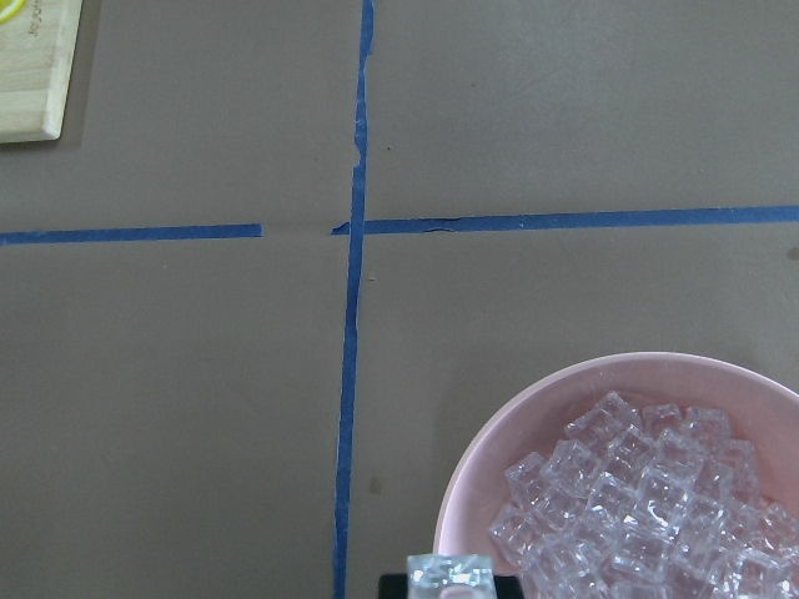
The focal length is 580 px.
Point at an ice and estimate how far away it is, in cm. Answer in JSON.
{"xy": [522, 479], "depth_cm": 32.6}
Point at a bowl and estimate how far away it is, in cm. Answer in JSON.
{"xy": [762, 406], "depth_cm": 26.9}
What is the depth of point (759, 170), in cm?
36.3
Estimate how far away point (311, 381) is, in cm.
39.8
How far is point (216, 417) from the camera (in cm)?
40.7
